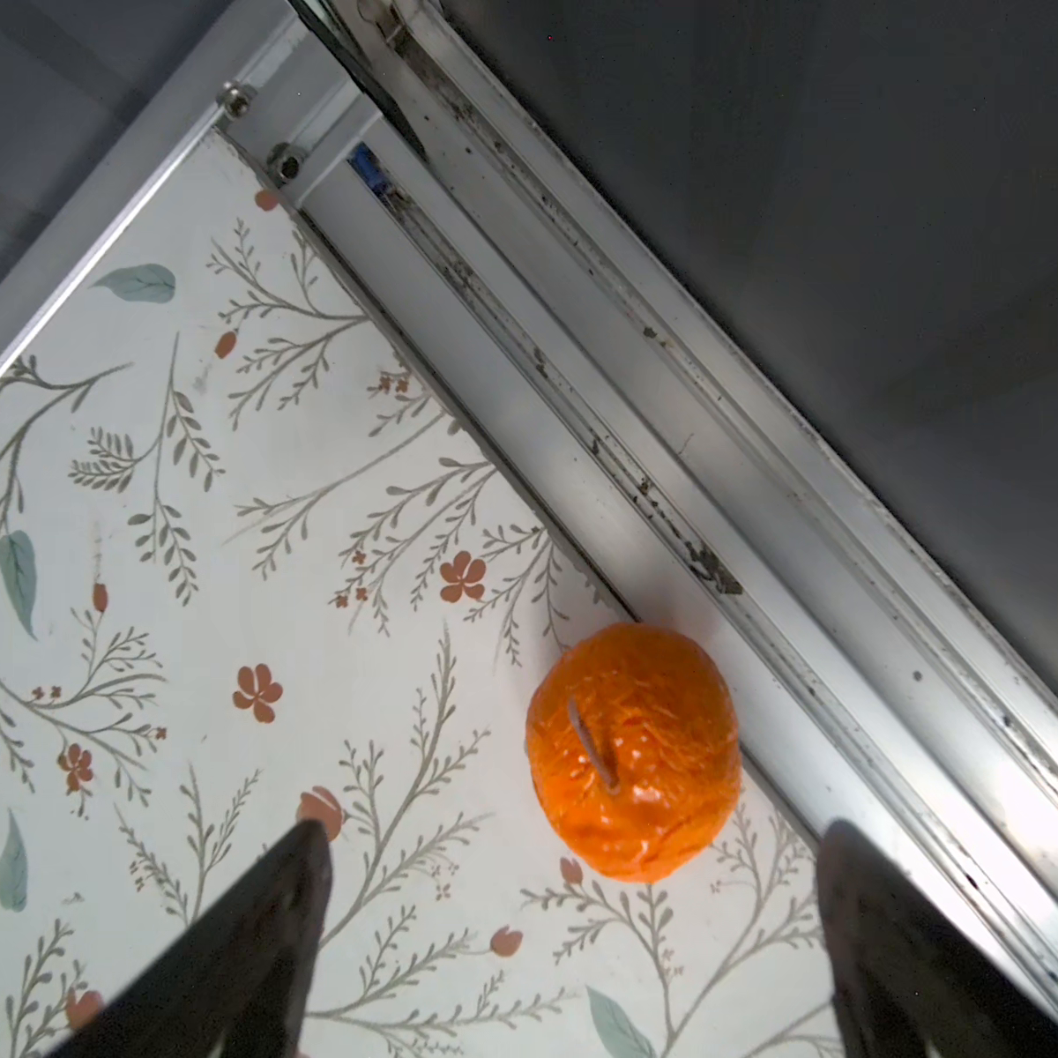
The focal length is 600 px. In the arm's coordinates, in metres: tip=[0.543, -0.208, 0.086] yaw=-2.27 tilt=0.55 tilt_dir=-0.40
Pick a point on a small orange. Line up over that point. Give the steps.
Small orange: at (632, 740)
Going straight down, the gripper lands at: (597, 781)
Error right in the picture ~ 0.008 m
Error up in the picture ~ 0.008 m
Picture right, in the arm's axes = (cos(yaw), sin(yaw)) = (cos(-2.27), sin(-2.27)) = (-0.644, -0.765)
Picture up, in the arm's axes = (-sin(yaw), cos(yaw)) = (0.765, -0.644)
Move = error right * picture right + error up * picture up = 0.008 * (-0.644, -0.765) + 0.008 * (0.765, -0.644) = (0.001, -0.011) m
Goal = tip + move = (0.543, -0.208) + (0.001, -0.011) = (0.544, -0.219) m
Distance to move = sqrt(0.001**2 + (-0.011)**2) = 0.011 m
Already lined up (within 0.02 m)? 0.011 < 0.02, so yes
